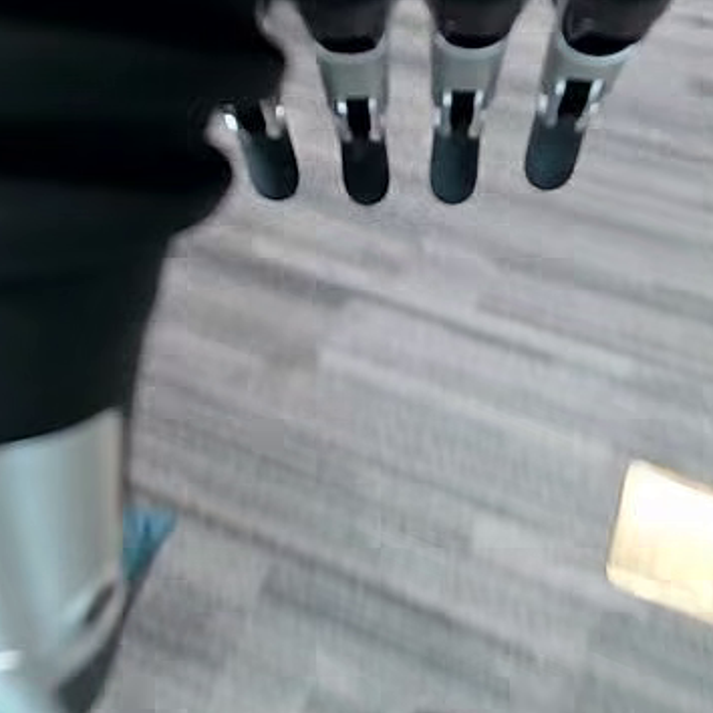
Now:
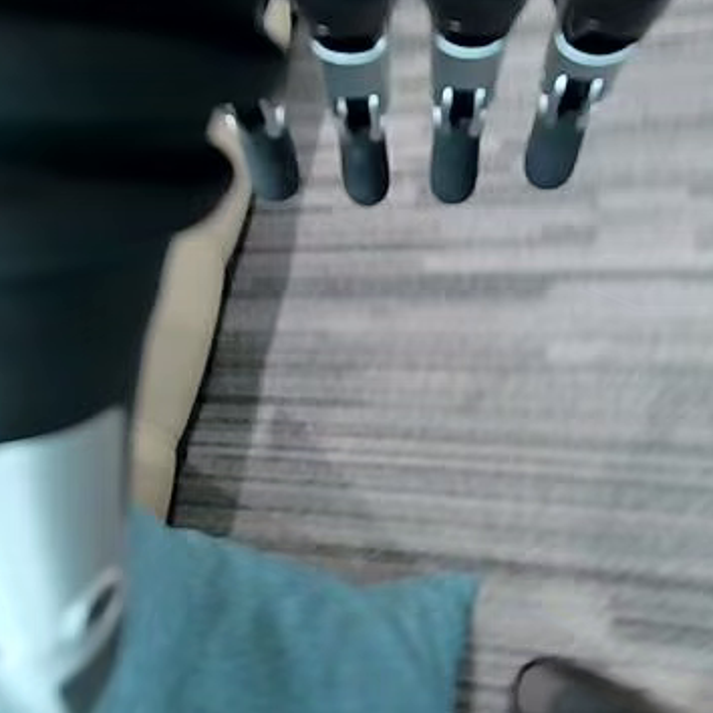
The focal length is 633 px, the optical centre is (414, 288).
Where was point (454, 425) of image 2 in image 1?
[217, 392]
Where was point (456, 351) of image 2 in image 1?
[247, 330]
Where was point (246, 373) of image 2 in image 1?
hidden
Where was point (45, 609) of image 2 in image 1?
on the gripper
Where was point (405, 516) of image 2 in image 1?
[145, 453]
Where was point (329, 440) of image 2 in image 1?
hidden
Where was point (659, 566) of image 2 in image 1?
[320, 553]
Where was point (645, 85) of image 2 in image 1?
[503, 153]
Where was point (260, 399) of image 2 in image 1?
hidden
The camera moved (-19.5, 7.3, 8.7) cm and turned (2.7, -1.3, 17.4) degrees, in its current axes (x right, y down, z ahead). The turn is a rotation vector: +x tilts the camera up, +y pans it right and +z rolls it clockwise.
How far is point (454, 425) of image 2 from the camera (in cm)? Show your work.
In image 1: (217, 392)
Lens distortion: small
Corrected for the turn = (217, 392) rotated by (-2.7, 1.3, -17.4) degrees = (275, 474)
Parallax in x = 275 - 454 = -179 px
Pixels from centre = 275 - 414 = -139 px
Depth = (focal length · move right - pixels from centre · move ahead) / parallax = (633 · (-19.5) - (-139) · 8.7) / (-179) = (-12343.5 - (-1209.3)) / (-179) = -11134.2 / (-179) = 62.2 cm
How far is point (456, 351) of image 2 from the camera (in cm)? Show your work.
In image 1: (247, 330)
Lens distortion: small
Corrected for the turn = (247, 330) rotated by (-2.7, 1.3, -17.4) degrees = (286, 405)
Parallax in x = 286 - 456 = -170 px
Pixels from centre = 286 - 414 = -128 px
Depth = (focal length · move right - pixels from centre · move ahead) / parallax = (633 · (-19.5) - (-128) · 8.7) / (-170) = (-12343.5 - (-1113.6)) / (-170) = -11229.9 / (-170) = 66.1 cm
